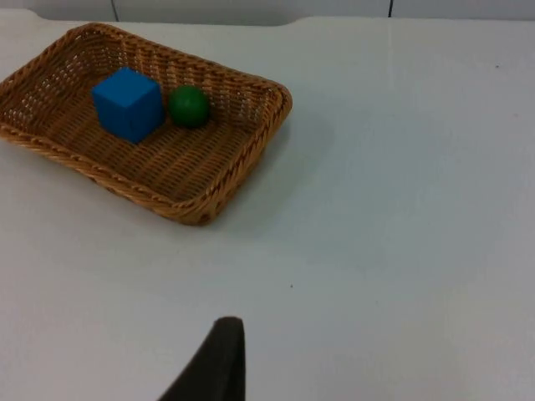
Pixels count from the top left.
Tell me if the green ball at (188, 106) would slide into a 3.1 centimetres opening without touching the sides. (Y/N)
N
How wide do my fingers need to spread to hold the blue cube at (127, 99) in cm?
7.7 centimetres
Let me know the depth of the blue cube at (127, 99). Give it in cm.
51.8 centimetres
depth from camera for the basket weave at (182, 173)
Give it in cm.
52.7 centimetres
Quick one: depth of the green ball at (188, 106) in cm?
54.3 centimetres
